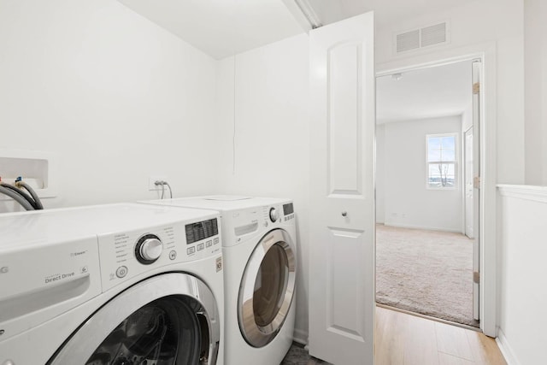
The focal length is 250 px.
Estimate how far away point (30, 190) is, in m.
1.066
